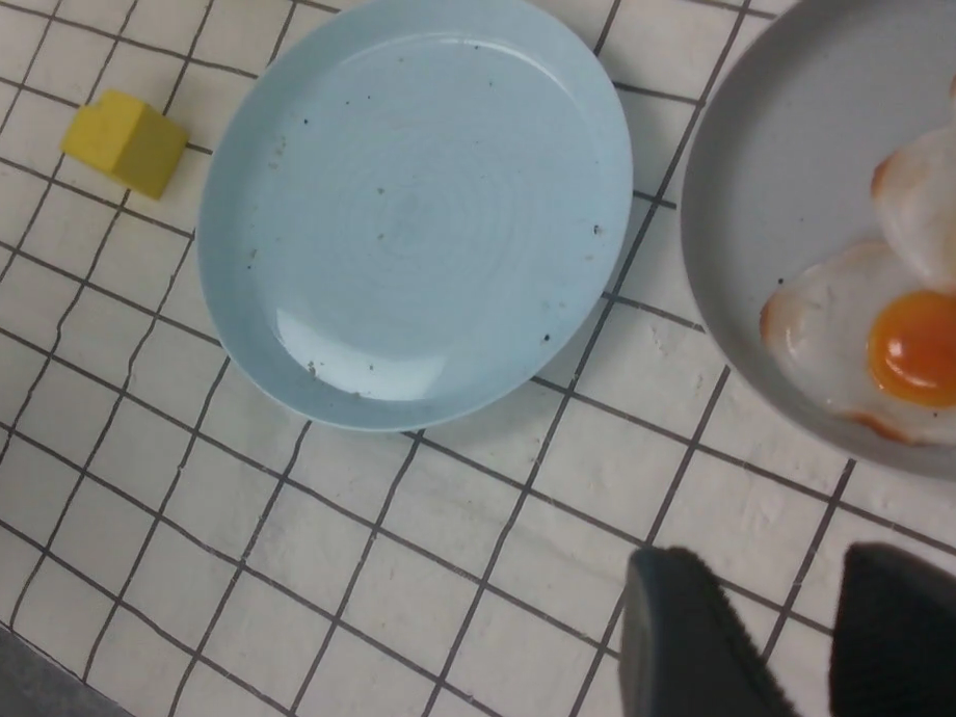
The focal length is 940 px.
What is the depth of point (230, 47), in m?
0.450
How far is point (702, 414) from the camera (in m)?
0.334
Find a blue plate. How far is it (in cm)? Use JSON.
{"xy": [415, 209], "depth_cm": 39.3}
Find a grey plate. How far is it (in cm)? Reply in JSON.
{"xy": [834, 89], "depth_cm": 33.7}
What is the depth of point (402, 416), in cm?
36.7
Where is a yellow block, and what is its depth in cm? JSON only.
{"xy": [124, 138], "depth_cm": 42.0}
